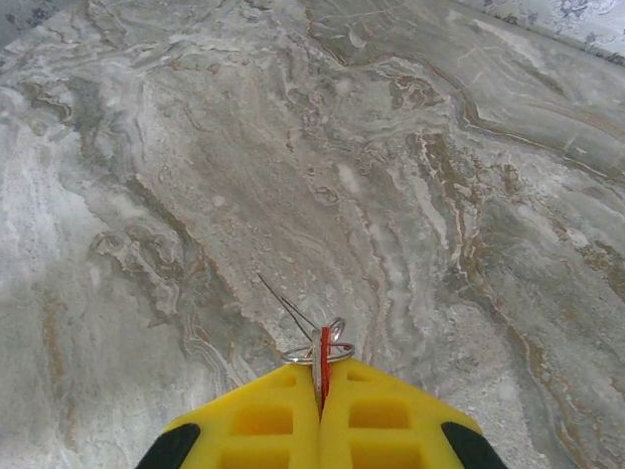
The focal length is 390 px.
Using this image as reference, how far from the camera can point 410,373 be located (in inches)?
10.39

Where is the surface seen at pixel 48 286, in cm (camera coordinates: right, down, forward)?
(-21.3, 4.2, 31.1)

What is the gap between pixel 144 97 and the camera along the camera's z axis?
400 mm

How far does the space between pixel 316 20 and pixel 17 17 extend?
388 millimetres

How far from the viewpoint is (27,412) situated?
0.885 feet

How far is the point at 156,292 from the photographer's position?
30.3 centimetres

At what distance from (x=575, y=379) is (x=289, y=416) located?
0.869 feet

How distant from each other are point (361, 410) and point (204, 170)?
1.030ft

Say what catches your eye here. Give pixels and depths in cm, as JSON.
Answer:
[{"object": "keys", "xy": [324, 353], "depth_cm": 8.7}]

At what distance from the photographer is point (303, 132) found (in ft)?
1.196

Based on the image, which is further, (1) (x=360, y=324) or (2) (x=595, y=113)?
(2) (x=595, y=113)

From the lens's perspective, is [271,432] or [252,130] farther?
[252,130]

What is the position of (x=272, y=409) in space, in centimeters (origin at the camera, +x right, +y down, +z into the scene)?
(-0.7, 3.3, 7.2)

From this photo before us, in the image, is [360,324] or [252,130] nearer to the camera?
[360,324]

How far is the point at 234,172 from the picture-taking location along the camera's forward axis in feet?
1.145

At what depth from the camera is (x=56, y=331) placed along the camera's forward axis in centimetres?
29.4

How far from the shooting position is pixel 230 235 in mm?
321

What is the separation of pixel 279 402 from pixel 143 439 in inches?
9.36
